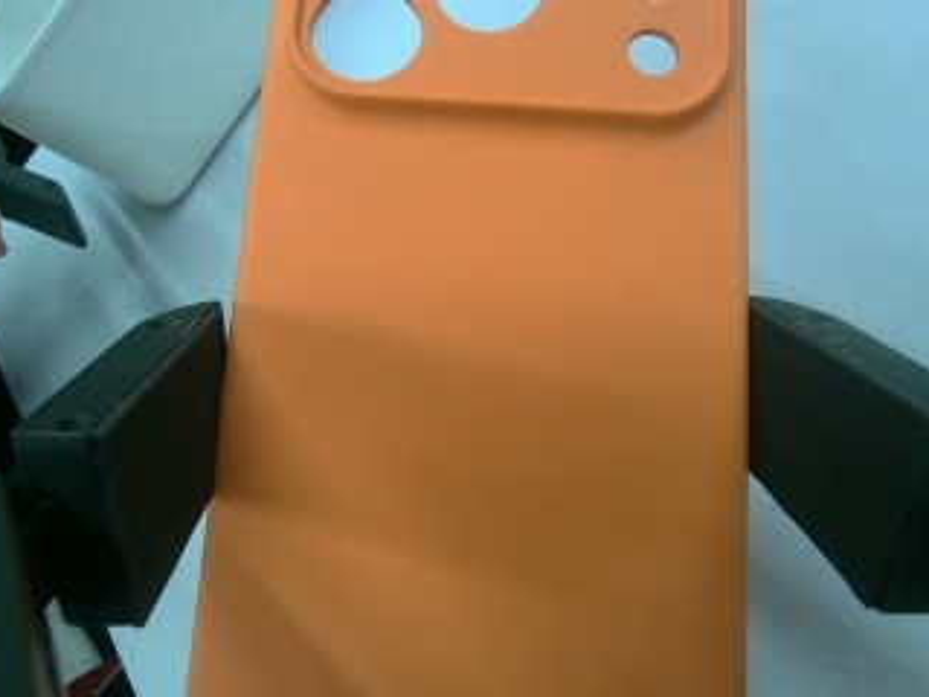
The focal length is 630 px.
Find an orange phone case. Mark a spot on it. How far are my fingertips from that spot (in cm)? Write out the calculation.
Where the fingertips would meet: pixel (484, 384), depth ≈ 11.2 cm
Orange phone case: pixel (474, 541), depth ≈ 8.0 cm
Ahead = object depth - fingertip depth = 8.0 - 11.2 = -3.2 cm
Right of the fingertips ≈ -0.4 cm
Down from the fingertips ≈ 1.8 cm
Distance = √(ahead² + right² + down²) = √((-3.2)² + (-0.4)² + 1.8²) = 3.7 cm
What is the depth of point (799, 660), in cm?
13.4
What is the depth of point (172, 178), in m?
0.323
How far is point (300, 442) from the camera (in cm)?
8.2
